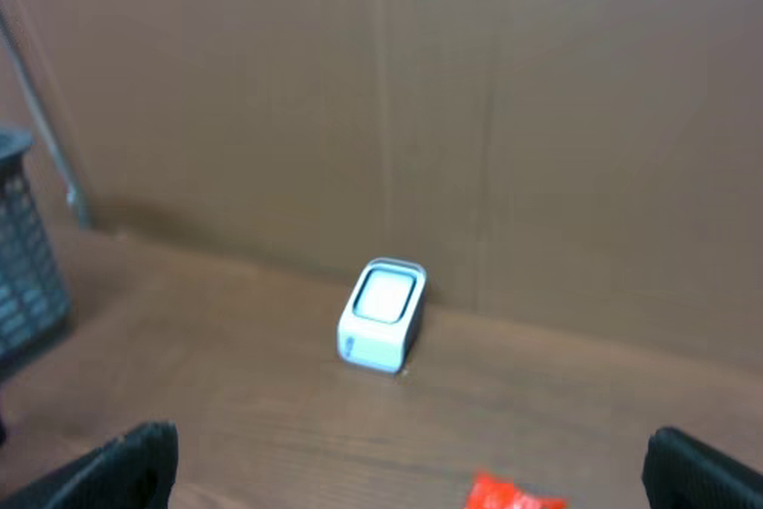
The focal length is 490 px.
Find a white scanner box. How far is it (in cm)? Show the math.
Pixel: (378, 326)
Edges: (367, 365), (396, 260)
Size in the image = sqrt((396 - 367)^2 + (365 - 260)^2) = 109 px
True size ≈ 14.6 cm
Distance from the camera = focal length * true size / size in the image = 490 * 14.6 / 109 = 65.6 cm
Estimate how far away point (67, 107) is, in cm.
86.8
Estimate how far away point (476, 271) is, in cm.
70.3
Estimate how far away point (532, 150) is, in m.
0.577
